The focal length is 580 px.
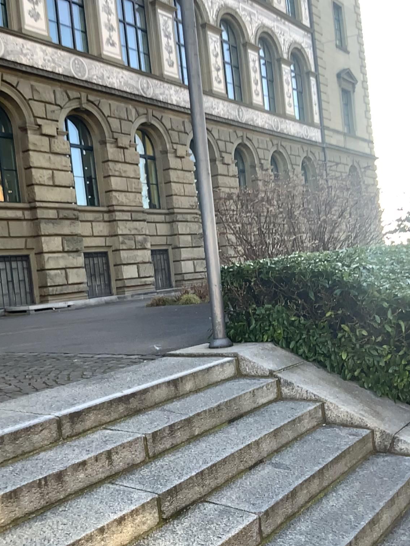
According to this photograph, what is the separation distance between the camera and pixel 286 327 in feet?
15.8

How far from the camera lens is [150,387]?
363 cm

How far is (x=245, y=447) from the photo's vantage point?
126 inches

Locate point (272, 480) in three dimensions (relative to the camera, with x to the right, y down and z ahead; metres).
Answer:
(0.35, 1.07, 3.00)

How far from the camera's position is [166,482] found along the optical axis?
272 centimetres

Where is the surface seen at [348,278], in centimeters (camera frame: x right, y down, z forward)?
(111, 5, 452)

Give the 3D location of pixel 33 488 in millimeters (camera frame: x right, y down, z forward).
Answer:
(-743, 933, 2488)

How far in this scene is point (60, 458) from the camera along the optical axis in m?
2.68

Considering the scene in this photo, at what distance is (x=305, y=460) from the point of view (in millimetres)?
3229

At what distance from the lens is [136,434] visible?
308 cm

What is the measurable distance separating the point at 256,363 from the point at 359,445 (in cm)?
107

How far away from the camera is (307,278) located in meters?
4.74

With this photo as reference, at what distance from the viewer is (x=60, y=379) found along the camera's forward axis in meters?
4.01
